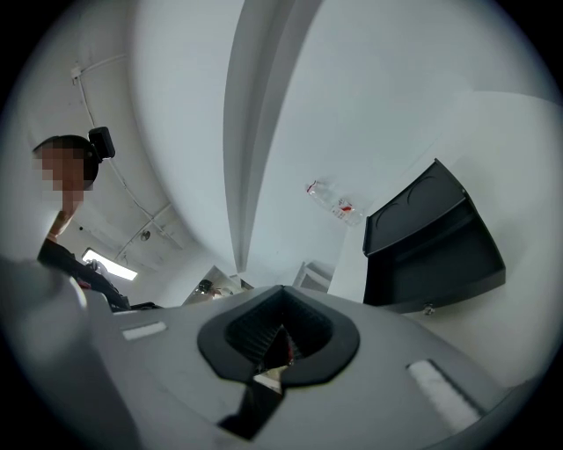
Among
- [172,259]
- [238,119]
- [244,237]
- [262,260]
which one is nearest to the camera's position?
[238,119]

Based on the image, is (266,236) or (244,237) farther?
(244,237)

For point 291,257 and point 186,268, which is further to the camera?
point 186,268

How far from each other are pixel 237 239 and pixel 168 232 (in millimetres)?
1657

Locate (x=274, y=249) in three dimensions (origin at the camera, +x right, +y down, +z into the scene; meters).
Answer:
(-0.091, 0.255, 1.287)

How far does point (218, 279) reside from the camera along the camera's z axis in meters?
3.08

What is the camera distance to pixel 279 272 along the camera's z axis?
171.2cm

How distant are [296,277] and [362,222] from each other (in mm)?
724

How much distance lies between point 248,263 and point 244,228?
3.406 feet

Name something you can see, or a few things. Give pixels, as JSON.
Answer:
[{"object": "black box", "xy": [431, 241]}, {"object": "small knob", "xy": [427, 308]}]

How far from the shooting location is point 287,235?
3.365 feet

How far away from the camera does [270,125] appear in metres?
0.51

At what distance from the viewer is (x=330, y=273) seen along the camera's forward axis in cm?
113.2

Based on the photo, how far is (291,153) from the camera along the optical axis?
56.6cm

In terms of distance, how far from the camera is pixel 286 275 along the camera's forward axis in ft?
5.50

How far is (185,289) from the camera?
2.34m

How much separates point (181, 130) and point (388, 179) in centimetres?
105.7

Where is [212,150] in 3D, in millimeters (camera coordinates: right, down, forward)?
(-342, -351, 552)
